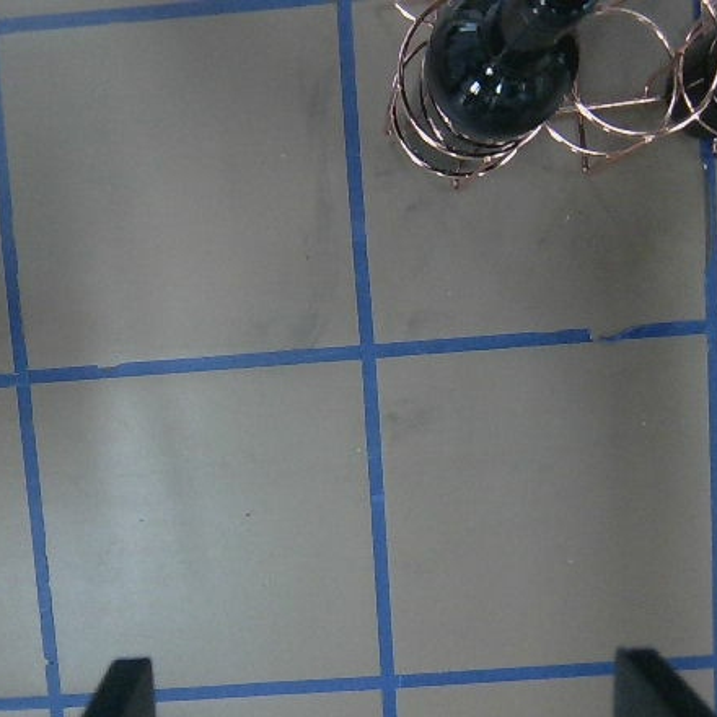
fingertips → the bottle seen at (502,57)	27.1 cm
